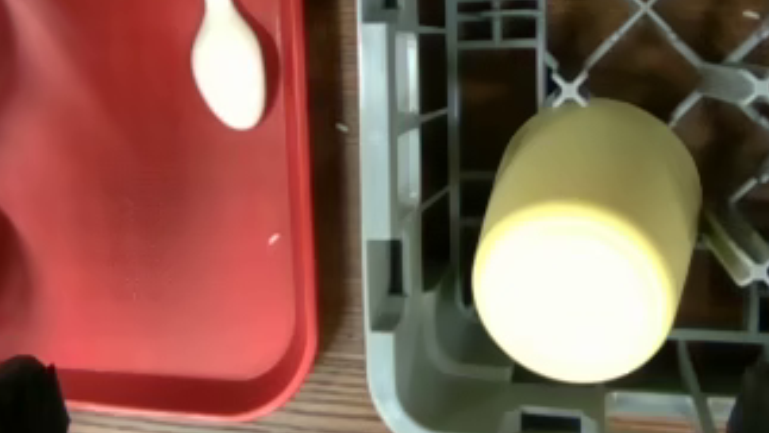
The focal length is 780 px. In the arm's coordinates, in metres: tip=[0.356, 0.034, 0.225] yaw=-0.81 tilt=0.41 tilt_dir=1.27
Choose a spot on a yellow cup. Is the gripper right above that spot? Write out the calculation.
Yellow cup: pixel (586, 239)
Going straight down, the gripper lands at: (492, 197)
Error right in the picture ~ 0.027 m
Error up in the picture ~ -0.008 m
Picture right, in the arm's axes = (cos(yaw), sin(yaw)) = (cos(-0.81), sin(-0.81)) = (0.689, -0.724)
Picture up, in the arm's axes = (-sin(yaw), cos(yaw)) = (0.724, 0.689)
Move = error right * picture right + error up * picture up = 0.027 * (0.689, -0.724) + (-0.008) * (0.724, 0.689) = (0.013, -0.025) m
Target = tip + move = (0.356, 0.034) + (0.013, -0.025) = (0.369, 0.009) m
Distance to move = sqrt(0.013**2 + (-0.025)**2) = 0.028 m
Lined up (within 0.02 m)? 0.028 >= 0.02, so no
